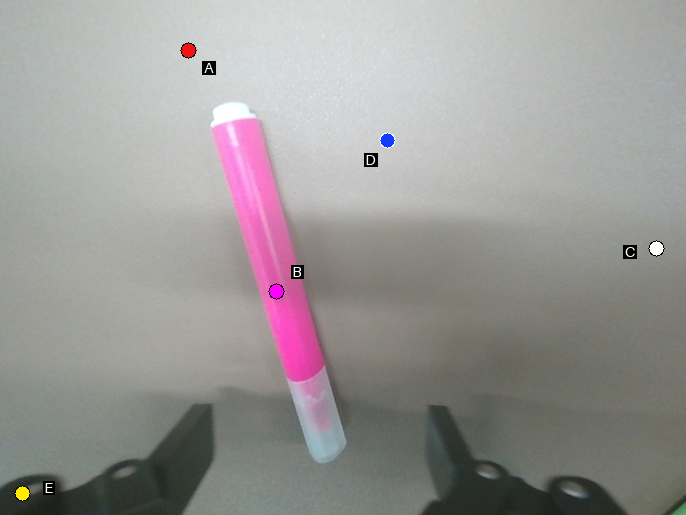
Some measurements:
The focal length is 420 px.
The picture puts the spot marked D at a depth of 14.1 cm.
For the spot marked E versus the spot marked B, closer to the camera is the spot marked E.
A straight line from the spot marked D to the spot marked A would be 7.2 cm long.
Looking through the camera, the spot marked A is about 13.5 cm away.
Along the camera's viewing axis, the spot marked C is 14.7 cm out.
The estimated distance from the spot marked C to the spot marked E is 20.2 cm.
